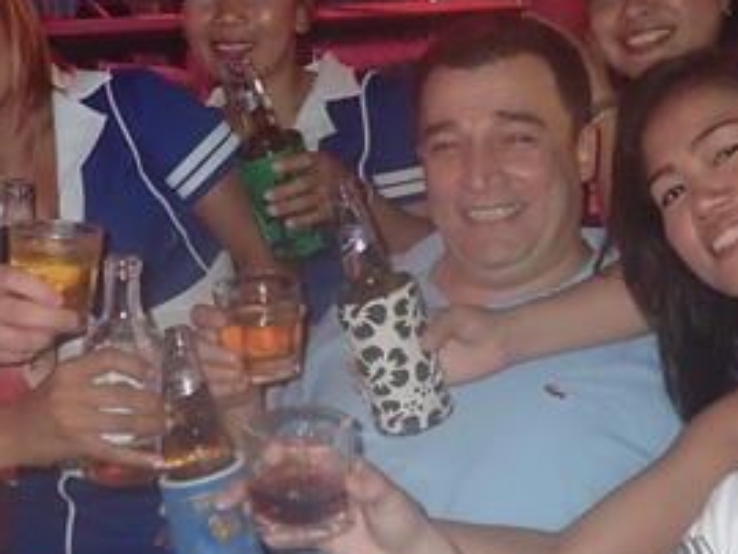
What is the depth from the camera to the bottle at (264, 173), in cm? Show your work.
Edges: (240, 60), (299, 263)
Real size parallel to the image plane ~ 21.3 cm
Size in pixels = sqrt((299 - 240)**2 + (263 - 60)**2) = 211 px
Focal length ~ 1580 px
Distance from the camera = focal length * real size / size in pixels = 1580 * 21.3 / 211 = 159.5 cm
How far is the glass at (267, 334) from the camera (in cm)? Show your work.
Edges: (263, 269), (263, 387)
Real size parallel to the image plane ~ 9.9 cm
Size in pixels = 387 - 269 = 118 px
Distance from the camera = focal length * real size / size in pixels = 1580 * 9.9 / 118 = 132.6 cm
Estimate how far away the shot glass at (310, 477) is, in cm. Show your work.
Edges: (303, 404), (303, 550)
Real size parallel to the image plane ~ 10.1 cm
Size in pixels = 550 - 404 = 146 px
Distance from the camera = focal length * real size / size in pixels = 1580 * 10.1 / 146 = 109.3 cm
